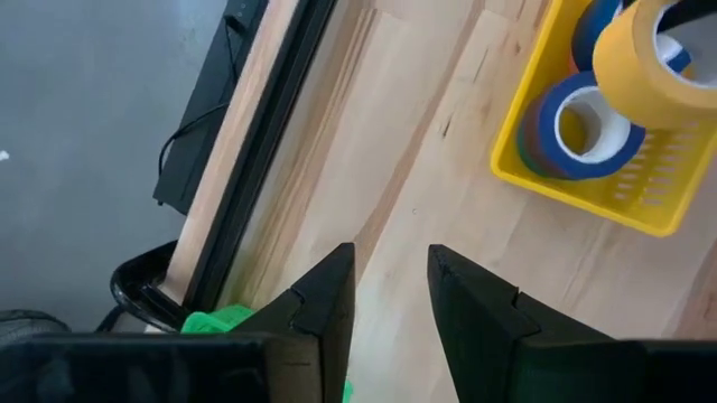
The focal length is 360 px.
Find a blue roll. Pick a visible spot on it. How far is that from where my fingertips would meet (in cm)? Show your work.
Where the fingertips would meet: pixel (394, 268), depth ≈ 11.0 cm
Blue roll: pixel (616, 138), depth ≈ 21.0 cm
Ahead = object depth - fingertip depth = 21.0 - 11.0 = 10.0 cm
Right of the fingertips ≈ 13.9 cm
Down from the fingertips ≈ -5.8 cm
Distance = sqrt(ahead^2 + right^2 + down^2) = sqrt(10.0^2 + 13.9^2 + (-5.8)^2) = 18.1 cm
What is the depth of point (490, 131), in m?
0.26
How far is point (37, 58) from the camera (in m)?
1.14
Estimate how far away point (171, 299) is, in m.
0.26
